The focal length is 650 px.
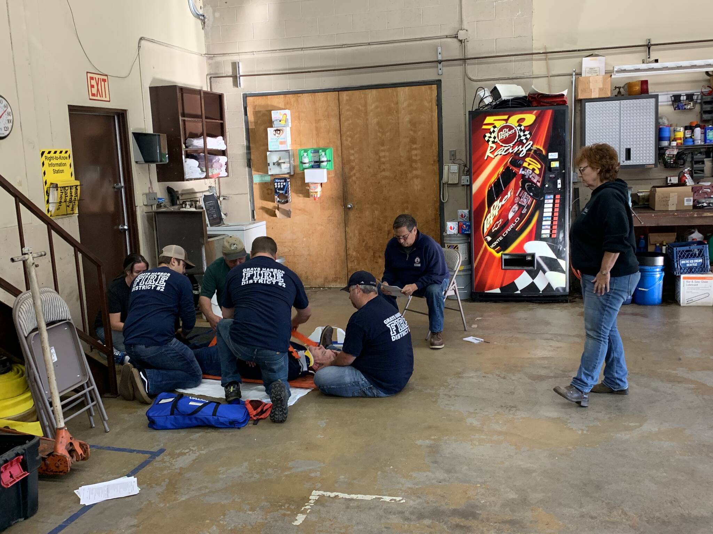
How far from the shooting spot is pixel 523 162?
6637mm

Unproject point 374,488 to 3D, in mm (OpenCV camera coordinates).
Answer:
(85, 1075, 3133)

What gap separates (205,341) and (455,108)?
12.7ft

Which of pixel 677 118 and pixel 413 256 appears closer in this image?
pixel 413 256

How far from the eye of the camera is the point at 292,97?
775 cm

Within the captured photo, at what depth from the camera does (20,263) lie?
16.3 ft

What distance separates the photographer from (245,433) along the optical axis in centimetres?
385

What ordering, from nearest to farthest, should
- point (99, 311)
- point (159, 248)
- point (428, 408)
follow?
point (428, 408)
point (99, 311)
point (159, 248)

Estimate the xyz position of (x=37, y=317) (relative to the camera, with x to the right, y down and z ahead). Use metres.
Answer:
(-1.66, 0.27, 3.37)

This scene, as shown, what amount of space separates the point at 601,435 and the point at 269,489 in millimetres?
1847

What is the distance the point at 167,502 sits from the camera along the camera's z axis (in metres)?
3.09

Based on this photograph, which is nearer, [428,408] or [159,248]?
[428,408]

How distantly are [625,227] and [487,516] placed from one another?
183 centimetres

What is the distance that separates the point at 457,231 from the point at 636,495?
4.29 m

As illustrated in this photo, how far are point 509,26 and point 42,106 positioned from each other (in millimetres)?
4812

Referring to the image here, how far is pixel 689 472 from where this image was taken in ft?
10.3

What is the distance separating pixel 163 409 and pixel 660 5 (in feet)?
20.7

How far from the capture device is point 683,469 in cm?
318

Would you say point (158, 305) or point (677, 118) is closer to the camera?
point (158, 305)

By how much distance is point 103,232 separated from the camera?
237 inches

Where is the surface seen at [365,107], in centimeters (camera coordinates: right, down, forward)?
(10, -186, 755)

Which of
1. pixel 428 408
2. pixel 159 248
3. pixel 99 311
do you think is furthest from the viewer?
pixel 159 248

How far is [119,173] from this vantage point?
6.24 m
